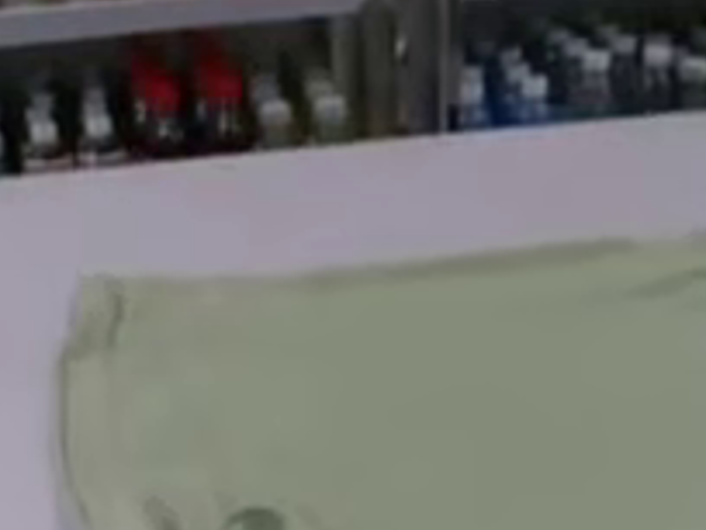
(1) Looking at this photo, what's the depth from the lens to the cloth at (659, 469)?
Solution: 0.353 m
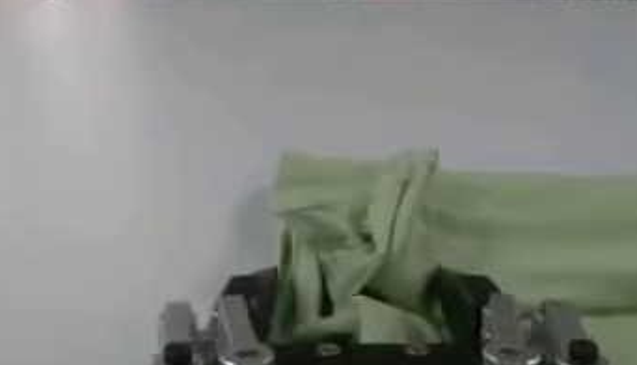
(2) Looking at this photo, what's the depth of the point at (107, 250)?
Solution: 0.267 m
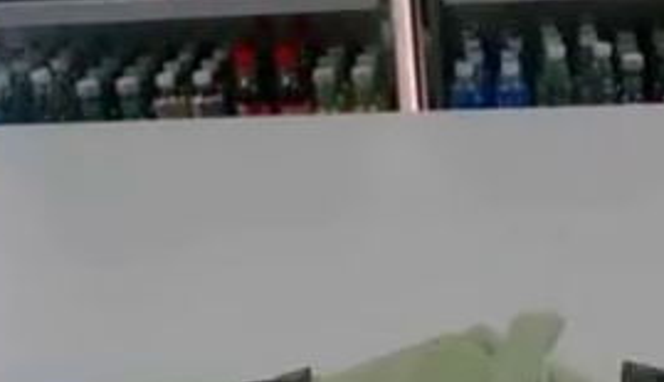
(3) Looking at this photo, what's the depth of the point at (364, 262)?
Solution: 0.437 m
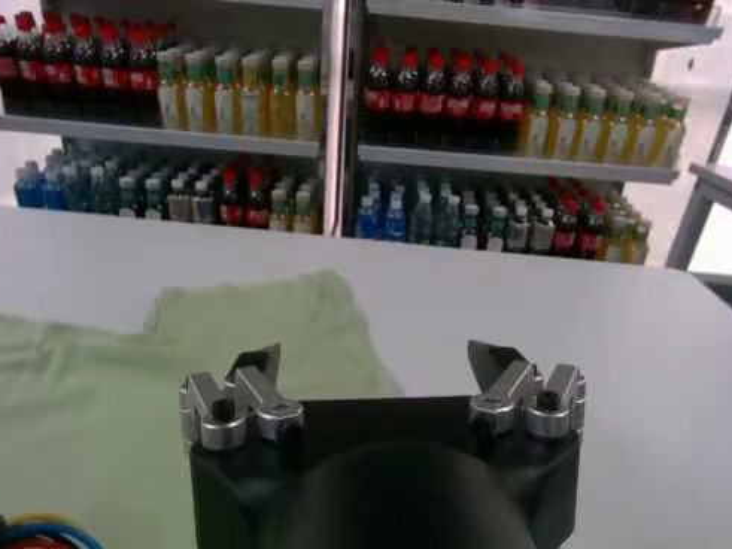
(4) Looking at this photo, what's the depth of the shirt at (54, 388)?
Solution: 0.317 m
